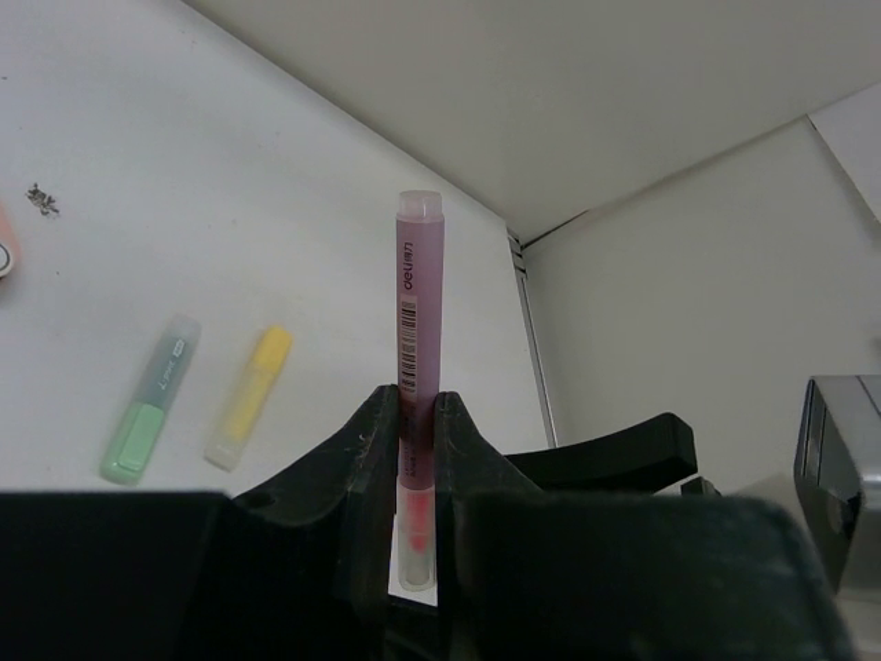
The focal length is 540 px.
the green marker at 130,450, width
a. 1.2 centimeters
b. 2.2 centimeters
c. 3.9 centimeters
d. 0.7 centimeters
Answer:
b. 2.2 centimeters
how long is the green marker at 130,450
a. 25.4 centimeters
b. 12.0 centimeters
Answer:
b. 12.0 centimeters
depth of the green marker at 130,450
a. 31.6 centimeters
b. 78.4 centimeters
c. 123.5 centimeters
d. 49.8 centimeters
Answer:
a. 31.6 centimeters
